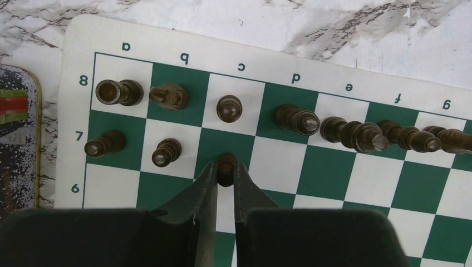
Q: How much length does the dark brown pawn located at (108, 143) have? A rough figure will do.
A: 3 cm
